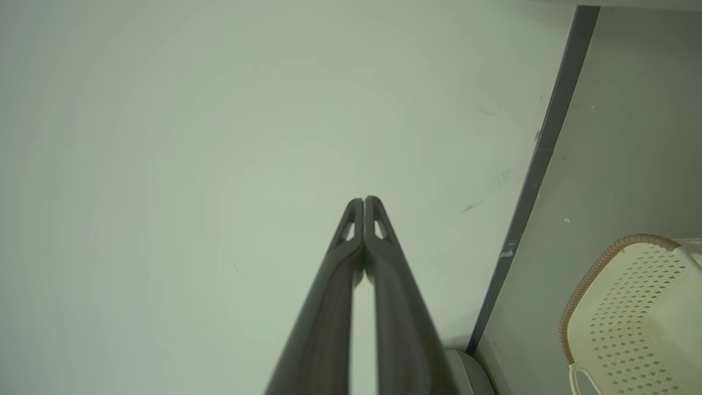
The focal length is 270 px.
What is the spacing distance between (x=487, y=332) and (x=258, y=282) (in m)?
0.866

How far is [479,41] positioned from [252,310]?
89.6 cm

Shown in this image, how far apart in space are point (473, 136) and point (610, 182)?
0.249m

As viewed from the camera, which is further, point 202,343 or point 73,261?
point 202,343

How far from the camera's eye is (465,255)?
79.5cm

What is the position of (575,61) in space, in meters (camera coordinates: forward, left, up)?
(0.488, -0.414, 0.248)

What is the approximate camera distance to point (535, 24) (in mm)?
451

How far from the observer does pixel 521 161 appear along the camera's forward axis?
2.022 feet

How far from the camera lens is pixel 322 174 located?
0.596 metres

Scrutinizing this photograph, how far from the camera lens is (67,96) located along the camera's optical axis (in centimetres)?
44.6

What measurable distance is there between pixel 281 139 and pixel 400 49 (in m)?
0.272

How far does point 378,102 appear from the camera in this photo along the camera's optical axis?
0.511 m

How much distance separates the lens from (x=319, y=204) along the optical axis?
64.3 cm

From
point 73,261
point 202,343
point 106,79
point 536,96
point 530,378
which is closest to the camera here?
point 106,79

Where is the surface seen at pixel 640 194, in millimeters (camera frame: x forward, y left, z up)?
(419, -466, 2)

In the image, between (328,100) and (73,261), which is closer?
(328,100)

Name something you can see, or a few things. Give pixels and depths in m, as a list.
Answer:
- grey floor (630, 137): 0.425 m
- pale wall (164, 137): 0.508 m

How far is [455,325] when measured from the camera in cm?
103.9
